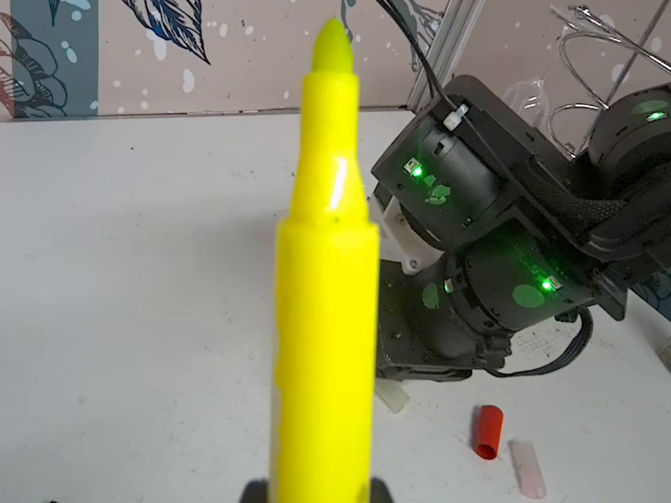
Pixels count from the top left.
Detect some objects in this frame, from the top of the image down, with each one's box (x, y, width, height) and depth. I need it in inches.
red marker cap: [474, 405, 29, 55]; 15.6 in
pink eraser: [509, 440, 37, 59]; 15.6 in

